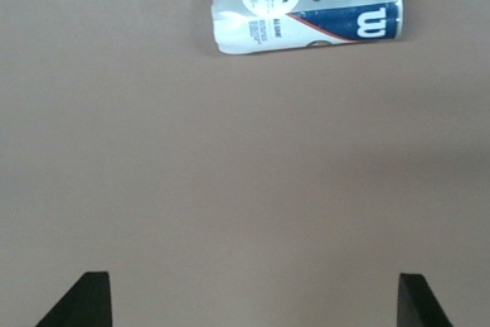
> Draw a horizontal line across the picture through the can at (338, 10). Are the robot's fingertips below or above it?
below
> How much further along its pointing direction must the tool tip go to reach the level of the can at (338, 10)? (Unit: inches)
15.2 in
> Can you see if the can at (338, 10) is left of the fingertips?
nope
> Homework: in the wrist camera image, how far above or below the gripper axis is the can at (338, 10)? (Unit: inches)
up: 5.7 in
